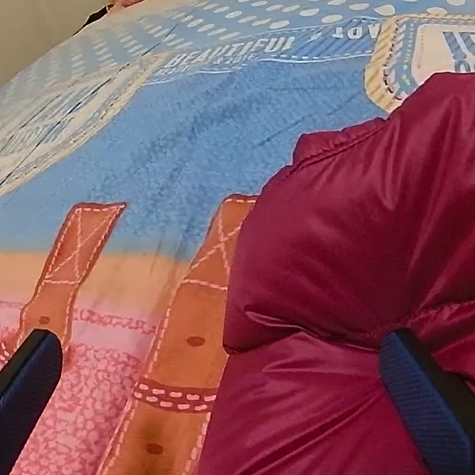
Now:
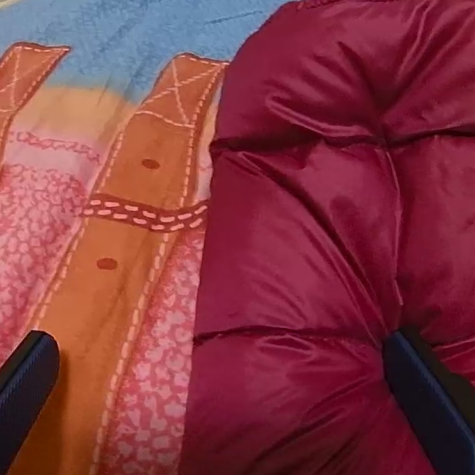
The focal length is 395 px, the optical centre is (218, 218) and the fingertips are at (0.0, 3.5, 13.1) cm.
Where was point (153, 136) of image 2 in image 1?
[198, 309]
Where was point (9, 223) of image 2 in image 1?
[78, 401]
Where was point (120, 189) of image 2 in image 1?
[166, 374]
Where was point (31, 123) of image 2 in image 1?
[92, 299]
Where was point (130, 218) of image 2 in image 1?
[175, 405]
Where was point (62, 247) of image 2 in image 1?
[117, 426]
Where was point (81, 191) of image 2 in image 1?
[139, 367]
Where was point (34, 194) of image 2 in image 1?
[96, 374]
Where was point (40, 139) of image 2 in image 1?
[100, 315]
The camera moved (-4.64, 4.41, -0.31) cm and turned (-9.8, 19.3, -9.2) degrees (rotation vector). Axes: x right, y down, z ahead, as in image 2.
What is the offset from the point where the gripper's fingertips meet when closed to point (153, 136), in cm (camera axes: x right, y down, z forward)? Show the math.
Same point in image 1: (198, 309)
Lens distortion: small
Corrected for the turn = (198, 309) rotated by (9.8, -19.3, 9.2) degrees = (49, 228)
Disparity in x = 49 − 153 = -104 px
Pixels from centre = 49 − 218 = -169 px
Depth = (focal length × move right − pixels from centre × move ahead) / disparity = (395 × (-4.64) − (-169) × (-0.31)) / (-104) = (-1832.8 − 52.39) / (-104) = -1885.19 / (-104) = 18.1 cm
Right of the camera = (x − centre x) × depth / focal length = (153 − 218) × 18.1 / 395 = -3.0 cm
Down from the camera = (y − centre y) × depth / focal length = (136 − 218) × 18.1 / 395 = -3.8 cm
From the fingertips = (right, down, depth) − fingertips = (-3.0, -3.8, 18.1) − (0.0, 3.5, 13.1) = (-3.0, -7.3, 5.0) cm
Between the fingers? no
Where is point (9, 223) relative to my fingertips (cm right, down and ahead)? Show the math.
Same point in image 1: (78, 401)
Lens distortion: noticeable, but triangulation still works here
Corrected for the turn = (78, 401) rotated by (9.8, -19.3, 9.2) degrees = (-112, 314)
Disparity in x = -112 − 9 = -121 px
Pixels from centre = -112 − 218 = -330 px
Depth = (focal length × move right − pixels from centre × move ahead) / disparity = (395 × (-4.64) − (-330) × (-0.31)) / (-121) = (-1832.8 − 102.3) / (-121) = -1935.1 / (-121) = 16.0 cm
Right of the camera ≈ -9.4 cm
Down from the camera ≈ 0.2 cm
From the fingertips = (right, down, depth) − fingertips = (-9.4, 0.2, 16.0) − (0.0, 3.5, 13.1) = (-9.4, -3.3, 2.9) cm
Between the fingers? no
